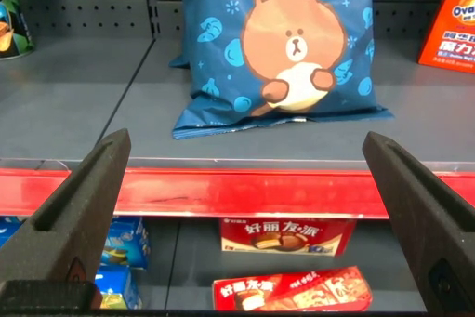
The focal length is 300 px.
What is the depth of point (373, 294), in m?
0.571
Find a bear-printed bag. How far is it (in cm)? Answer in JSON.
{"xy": [279, 44], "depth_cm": 26.1}
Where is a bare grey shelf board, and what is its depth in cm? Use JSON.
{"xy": [458, 122], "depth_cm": 30.1}
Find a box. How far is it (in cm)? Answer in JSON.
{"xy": [333, 289], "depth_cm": 48.4}
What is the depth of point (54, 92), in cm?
34.8
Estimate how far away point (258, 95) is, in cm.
27.6
